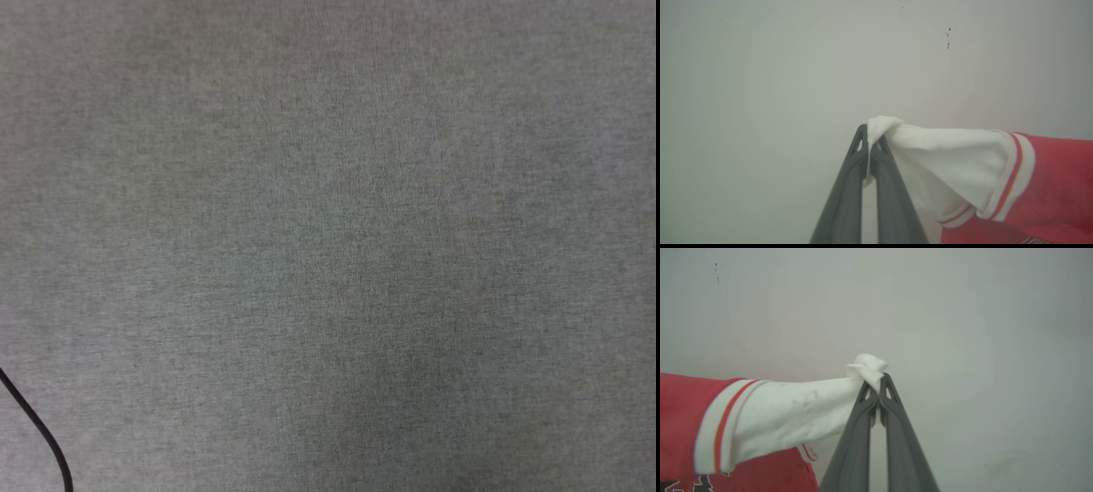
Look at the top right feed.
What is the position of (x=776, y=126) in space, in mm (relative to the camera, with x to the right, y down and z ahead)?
(-201, 22, 333)

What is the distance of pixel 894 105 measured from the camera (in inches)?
12.70

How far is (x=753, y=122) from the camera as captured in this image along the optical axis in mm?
333

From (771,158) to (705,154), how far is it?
0.16 meters

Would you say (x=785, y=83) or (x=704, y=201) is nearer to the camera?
(x=785, y=83)

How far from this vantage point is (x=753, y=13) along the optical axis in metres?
0.31

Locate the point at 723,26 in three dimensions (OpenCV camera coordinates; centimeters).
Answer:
(-30.9, -17.9, 31.8)

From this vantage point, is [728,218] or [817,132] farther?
[728,218]

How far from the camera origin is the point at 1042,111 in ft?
1.05

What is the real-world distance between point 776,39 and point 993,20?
42.3 cm

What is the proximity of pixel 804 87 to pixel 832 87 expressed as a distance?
0.184 ft

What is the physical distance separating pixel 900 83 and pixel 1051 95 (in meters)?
0.31

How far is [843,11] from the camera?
31.0cm

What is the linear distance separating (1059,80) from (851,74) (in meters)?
0.42

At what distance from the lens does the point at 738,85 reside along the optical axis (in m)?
0.32

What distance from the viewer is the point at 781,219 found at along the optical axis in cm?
37.3

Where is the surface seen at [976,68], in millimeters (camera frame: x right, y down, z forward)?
(195, -92, 316)

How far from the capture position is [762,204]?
36.8cm

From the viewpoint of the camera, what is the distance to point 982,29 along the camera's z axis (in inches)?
12.21

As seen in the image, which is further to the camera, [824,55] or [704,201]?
[704,201]

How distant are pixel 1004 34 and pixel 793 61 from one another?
16.17 inches
